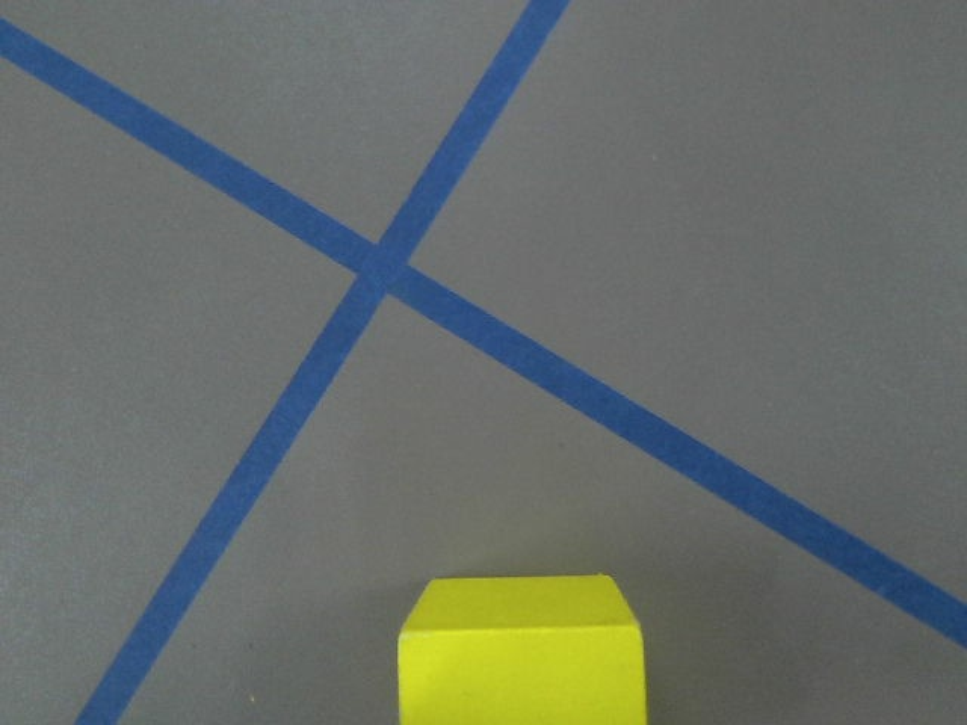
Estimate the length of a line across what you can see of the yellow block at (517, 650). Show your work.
True size ≈ 4.8 cm
Opposite edges: (399, 650), (642, 650)
Apparent size = 642 − 399 = 243 px
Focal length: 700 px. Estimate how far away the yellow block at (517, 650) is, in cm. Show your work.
Depth = focal length × true size / apparent size = 700 × 4.8 / 243 = 13.8 cm
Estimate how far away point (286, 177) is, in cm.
20.1
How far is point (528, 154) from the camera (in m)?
0.20
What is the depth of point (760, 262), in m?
0.19
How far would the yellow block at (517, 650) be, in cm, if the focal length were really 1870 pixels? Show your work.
Depth = focal length × true size / apparent size = 1870 × 4.8 / 243 = 36.9 cm
